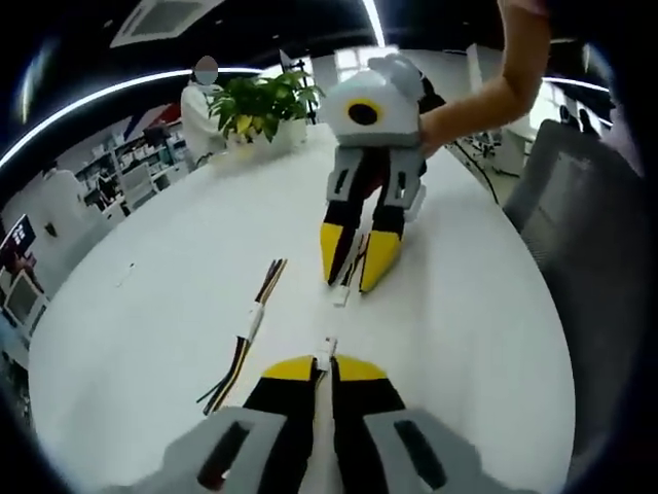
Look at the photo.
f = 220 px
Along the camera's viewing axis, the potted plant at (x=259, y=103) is 516 millimeters out.
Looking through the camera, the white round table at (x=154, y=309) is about 196 millimeters away.
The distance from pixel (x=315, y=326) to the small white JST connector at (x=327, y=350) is 26 millimeters.
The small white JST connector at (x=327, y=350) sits 140 millimeters from the camera.
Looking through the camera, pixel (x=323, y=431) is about 97 millimeters away.
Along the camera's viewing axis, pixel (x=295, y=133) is 628 millimeters out.
